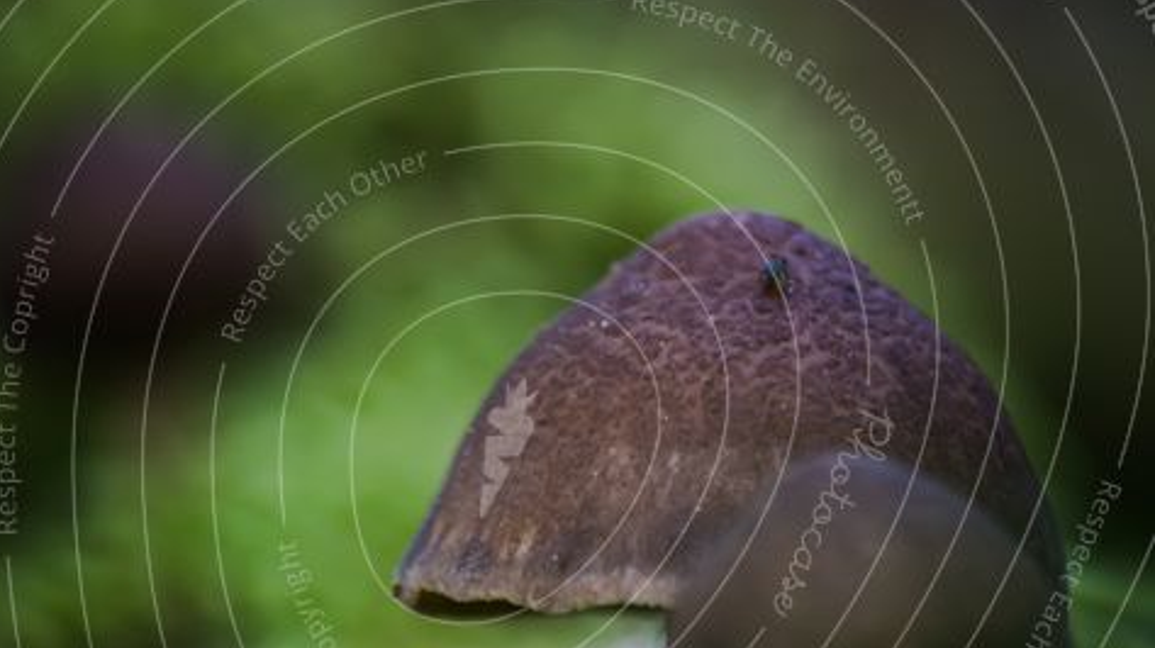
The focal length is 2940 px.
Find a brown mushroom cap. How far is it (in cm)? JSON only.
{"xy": [698, 422], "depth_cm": 18.9}
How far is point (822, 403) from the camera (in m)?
0.189
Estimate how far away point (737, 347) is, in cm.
19.1
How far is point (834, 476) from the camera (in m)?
0.187
